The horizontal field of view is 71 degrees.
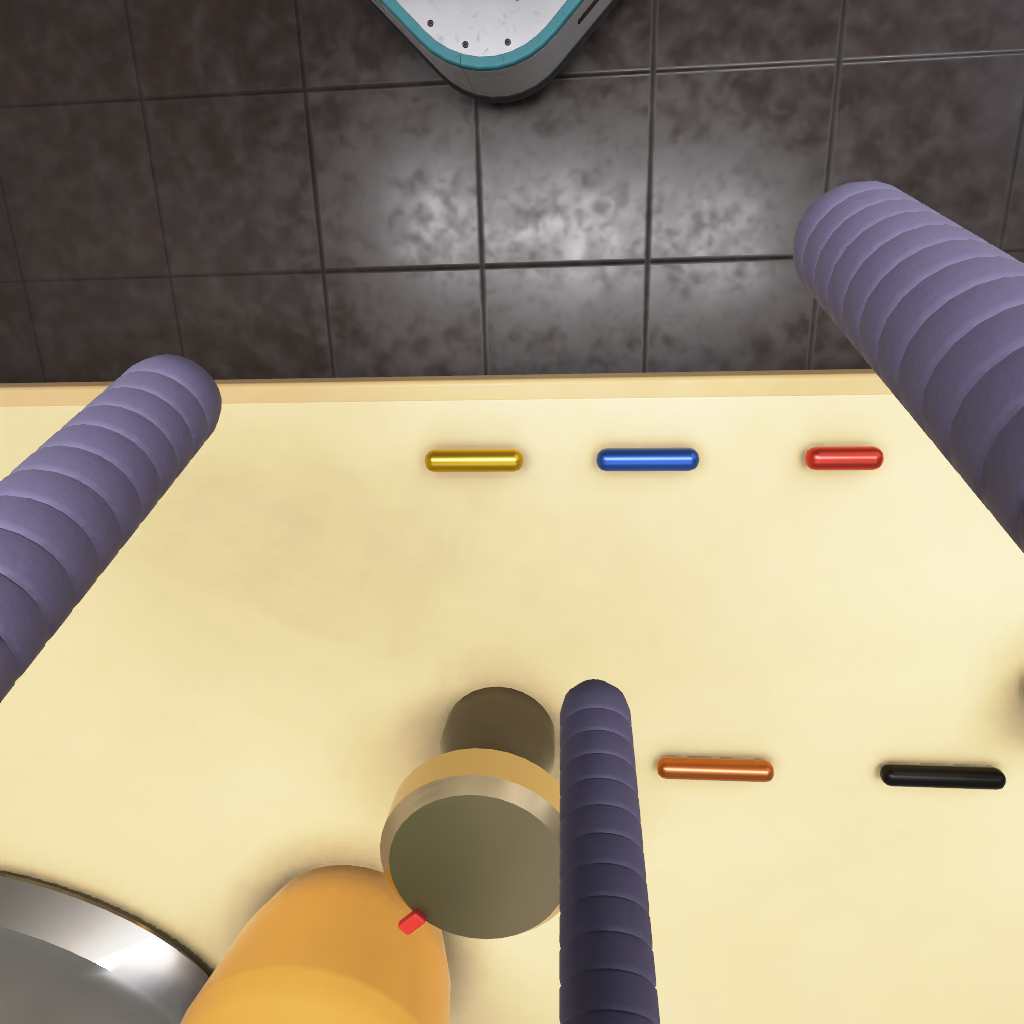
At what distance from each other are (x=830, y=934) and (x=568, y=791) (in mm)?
608

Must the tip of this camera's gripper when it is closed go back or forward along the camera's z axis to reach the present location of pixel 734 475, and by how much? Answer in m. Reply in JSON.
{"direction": "forward", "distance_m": 0.354}

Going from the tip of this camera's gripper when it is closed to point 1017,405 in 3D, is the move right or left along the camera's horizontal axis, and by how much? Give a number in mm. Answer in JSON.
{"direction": "right", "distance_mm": 36}

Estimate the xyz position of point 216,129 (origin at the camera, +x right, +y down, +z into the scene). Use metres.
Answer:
(-0.528, -0.684, 1.272)

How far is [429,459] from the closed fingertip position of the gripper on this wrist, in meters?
0.36

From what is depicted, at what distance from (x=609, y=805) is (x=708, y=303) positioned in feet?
4.18

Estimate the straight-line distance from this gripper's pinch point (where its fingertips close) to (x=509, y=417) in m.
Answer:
0.36

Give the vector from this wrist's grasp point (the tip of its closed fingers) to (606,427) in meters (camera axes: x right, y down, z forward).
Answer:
(0.062, -0.050, 0.351)

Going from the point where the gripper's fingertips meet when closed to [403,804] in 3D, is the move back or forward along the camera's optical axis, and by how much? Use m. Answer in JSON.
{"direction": "forward", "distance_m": 0.299}

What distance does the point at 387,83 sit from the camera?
122.6 centimetres

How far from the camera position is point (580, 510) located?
51.2 cm

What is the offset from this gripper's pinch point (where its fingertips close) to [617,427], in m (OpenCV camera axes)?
(0.069, -0.050, 0.351)

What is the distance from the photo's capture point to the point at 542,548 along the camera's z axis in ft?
1.72

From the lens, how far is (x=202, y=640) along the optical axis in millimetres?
571

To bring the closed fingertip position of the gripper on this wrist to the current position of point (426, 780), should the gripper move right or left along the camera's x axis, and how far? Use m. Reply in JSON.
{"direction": "left", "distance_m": 0.056}

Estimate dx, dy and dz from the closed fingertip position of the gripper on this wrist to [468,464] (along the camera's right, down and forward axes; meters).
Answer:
(-0.034, -0.025, 0.351)

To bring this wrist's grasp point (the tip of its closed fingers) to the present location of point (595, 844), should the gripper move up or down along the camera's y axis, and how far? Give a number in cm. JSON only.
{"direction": "down", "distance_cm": 7.2}

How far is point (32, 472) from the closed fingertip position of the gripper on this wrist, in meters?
0.08

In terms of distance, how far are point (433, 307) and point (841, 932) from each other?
1124 mm

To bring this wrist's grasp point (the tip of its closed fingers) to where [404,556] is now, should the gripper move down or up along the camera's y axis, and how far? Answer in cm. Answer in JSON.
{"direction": "down", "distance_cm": 4.2}
